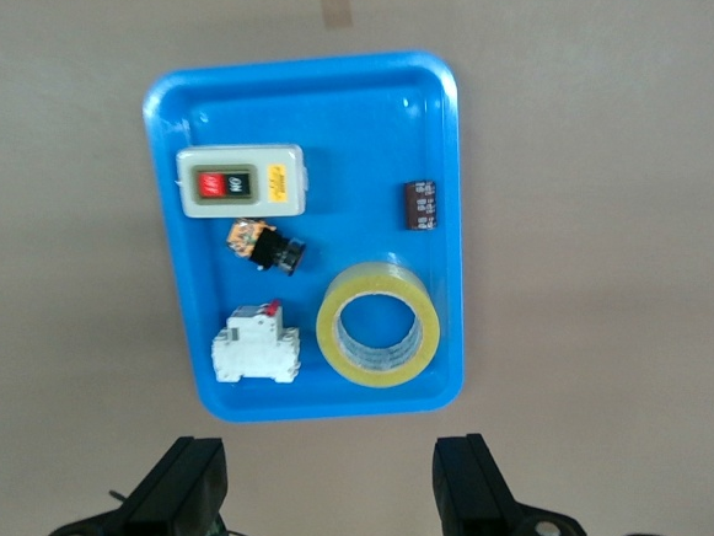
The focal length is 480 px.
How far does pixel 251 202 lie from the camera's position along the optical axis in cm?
39.4

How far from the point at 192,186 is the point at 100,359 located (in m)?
0.236

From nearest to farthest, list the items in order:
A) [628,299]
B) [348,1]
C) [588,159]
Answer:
[348,1]
[588,159]
[628,299]

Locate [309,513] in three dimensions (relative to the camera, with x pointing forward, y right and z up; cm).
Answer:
(54.3, -5.6, -28.5)

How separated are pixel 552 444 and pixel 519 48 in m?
0.403

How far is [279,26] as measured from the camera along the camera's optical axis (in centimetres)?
40.7

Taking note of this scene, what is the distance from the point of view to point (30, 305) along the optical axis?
18.83 inches

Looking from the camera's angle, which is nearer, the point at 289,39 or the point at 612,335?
the point at 289,39

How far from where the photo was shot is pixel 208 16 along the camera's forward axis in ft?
1.332

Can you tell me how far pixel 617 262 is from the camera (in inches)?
18.02

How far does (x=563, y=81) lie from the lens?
415 millimetres

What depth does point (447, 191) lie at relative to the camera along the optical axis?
416mm

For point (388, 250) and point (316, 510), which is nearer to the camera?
point (388, 250)

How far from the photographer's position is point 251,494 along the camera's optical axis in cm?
53.7

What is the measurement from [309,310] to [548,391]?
266 millimetres

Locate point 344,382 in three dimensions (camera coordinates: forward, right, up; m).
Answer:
(0.489, -0.013, -0.119)

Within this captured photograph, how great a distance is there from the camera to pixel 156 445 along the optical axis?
0.521 m

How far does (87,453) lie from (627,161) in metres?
0.633

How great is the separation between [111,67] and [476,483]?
0.448 meters

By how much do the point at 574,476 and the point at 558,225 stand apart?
0.290 meters

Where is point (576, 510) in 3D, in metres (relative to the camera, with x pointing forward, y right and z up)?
(0.538, 0.255, -0.282)

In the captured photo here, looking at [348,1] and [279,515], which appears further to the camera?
[279,515]

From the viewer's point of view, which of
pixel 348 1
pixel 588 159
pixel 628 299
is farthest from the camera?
pixel 628 299
